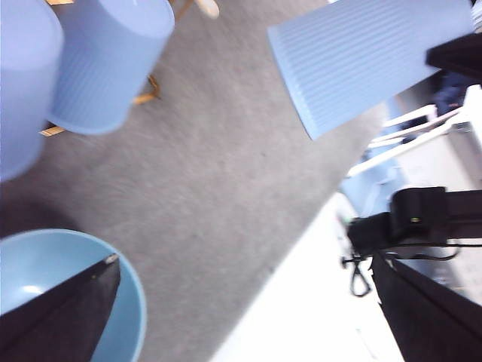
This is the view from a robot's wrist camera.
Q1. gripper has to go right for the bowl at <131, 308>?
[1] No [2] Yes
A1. 1

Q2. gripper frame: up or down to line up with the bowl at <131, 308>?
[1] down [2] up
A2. 1

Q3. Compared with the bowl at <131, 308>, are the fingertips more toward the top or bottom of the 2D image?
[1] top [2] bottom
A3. 1

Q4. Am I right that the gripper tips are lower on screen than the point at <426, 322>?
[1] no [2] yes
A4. 1

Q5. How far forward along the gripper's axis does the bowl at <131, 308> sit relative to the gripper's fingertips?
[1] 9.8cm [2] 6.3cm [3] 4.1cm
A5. 1

